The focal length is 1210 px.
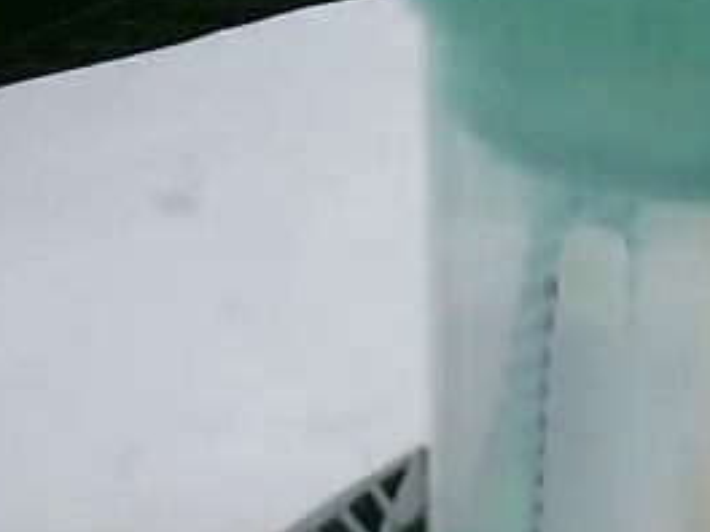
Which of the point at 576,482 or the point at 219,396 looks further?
the point at 219,396

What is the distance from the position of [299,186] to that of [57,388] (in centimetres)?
10.3

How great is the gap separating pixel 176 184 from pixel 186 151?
0.056 ft

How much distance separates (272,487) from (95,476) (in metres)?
0.045

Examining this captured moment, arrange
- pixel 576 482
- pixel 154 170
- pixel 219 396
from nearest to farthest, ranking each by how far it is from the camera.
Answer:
pixel 576 482 < pixel 219 396 < pixel 154 170

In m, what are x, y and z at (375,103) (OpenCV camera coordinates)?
(0.007, -0.057, 0.429)

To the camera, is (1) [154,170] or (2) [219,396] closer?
(2) [219,396]

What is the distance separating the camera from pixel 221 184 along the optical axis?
15.86 inches

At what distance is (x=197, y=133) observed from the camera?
0.425 metres

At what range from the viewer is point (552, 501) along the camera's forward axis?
0.111 m

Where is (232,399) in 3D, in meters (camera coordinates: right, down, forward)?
(-0.032, 0.035, 0.327)

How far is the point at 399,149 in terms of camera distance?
1.337 feet

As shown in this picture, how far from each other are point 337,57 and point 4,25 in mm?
258

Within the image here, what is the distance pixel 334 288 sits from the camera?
1.172ft

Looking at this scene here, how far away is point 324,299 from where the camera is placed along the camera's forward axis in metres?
0.355

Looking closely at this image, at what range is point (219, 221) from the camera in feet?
1.270

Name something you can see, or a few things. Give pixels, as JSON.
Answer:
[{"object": "clear pouch", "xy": [644, 315]}]

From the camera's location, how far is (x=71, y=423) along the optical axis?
328mm
